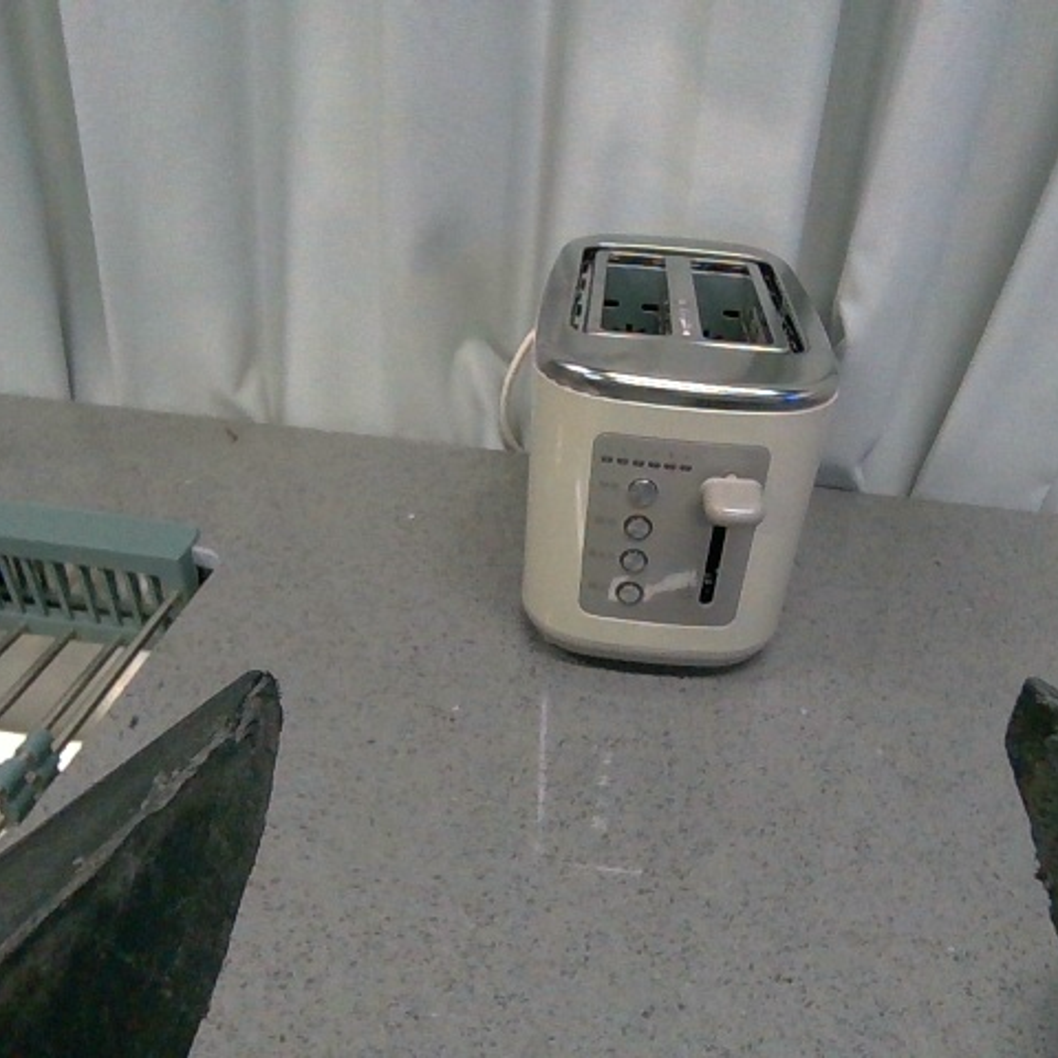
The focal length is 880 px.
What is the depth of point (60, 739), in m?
0.474
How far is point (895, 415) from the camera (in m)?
0.652
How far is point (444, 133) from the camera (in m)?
0.580
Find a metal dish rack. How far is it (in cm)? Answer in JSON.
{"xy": [5, 640], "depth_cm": 58.1}
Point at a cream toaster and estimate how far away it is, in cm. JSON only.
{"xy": [684, 375], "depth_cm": 40.2}
